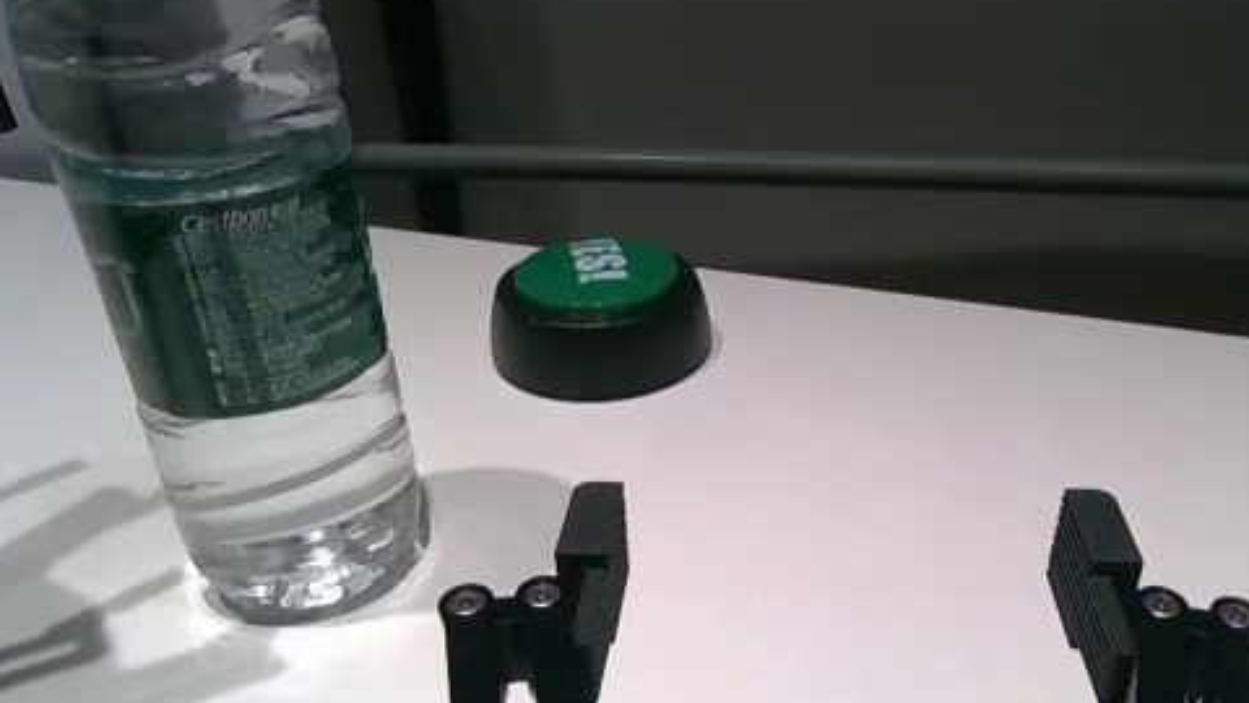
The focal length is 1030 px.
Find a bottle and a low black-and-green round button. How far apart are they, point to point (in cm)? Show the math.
Bottle: pixel (170, 40), depth ≈ 19.9 cm
Low black-and-green round button: pixel (597, 318), depth ≈ 37.1 cm
Gap in the image plane ≈ 6.9 cm
Depth gap = 37.1 − 19.9 = 17.2 cm
Distance = √(gap in the image plane² + depth gap²) = √(6.9² + 17.2²) = 18.5 cm
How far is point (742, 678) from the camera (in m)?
0.265
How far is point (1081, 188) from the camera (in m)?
0.715
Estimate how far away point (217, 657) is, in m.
0.269
